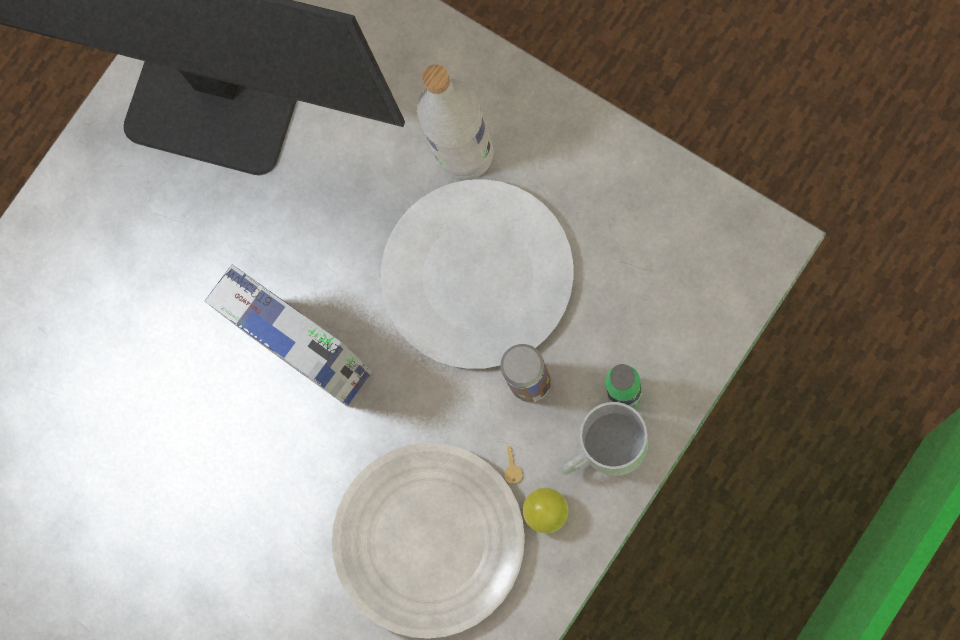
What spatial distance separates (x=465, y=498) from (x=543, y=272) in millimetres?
308

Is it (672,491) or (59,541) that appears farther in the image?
(672,491)

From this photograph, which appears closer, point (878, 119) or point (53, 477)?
point (53, 477)

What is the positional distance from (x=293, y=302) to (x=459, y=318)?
22.2cm

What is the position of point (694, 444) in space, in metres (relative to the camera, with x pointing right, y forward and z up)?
(0.382, 2.995, -0.222)

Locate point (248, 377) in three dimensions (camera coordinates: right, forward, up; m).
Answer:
(-0.303, 2.201, -0.075)

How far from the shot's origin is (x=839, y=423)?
2.975 m

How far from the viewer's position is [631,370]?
2.014 meters

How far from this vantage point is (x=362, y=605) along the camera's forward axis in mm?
2106

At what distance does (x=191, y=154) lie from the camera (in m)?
2.259

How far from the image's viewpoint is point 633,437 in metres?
2.129

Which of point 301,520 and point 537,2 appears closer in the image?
point 301,520

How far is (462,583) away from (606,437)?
258 mm

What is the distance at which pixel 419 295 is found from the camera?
2.192 metres

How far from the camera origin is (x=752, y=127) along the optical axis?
3096 millimetres

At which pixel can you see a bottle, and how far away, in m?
(623,385), 2.012 m

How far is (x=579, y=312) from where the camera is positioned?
217.2 cm

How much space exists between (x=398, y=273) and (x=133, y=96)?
1.465 ft
